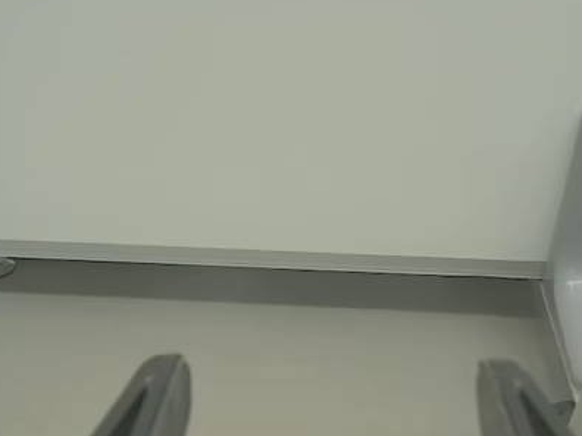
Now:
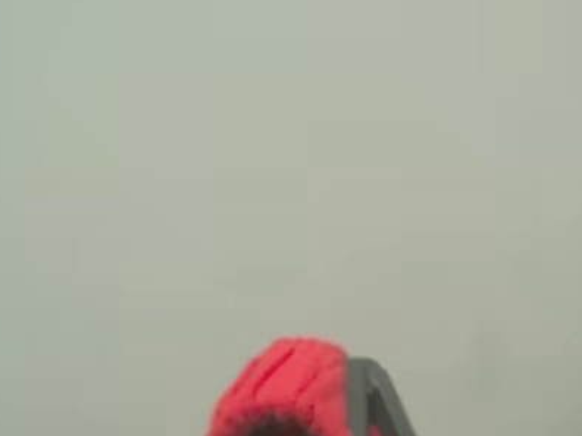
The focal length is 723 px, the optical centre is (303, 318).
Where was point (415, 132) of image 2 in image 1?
out of view
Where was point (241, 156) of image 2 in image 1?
out of view
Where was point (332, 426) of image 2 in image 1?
moved
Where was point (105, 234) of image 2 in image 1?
out of view
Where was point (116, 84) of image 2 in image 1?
out of view
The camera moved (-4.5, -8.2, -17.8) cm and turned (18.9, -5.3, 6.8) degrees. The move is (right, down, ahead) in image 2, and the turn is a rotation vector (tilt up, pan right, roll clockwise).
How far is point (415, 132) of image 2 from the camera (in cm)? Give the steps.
In image 1: out of view, so can't triangulate
Depth by eye: about 68.5 cm
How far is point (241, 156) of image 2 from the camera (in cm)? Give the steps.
In image 1: out of view, so can't triangulate
Depth by eye: about 71.0 cm
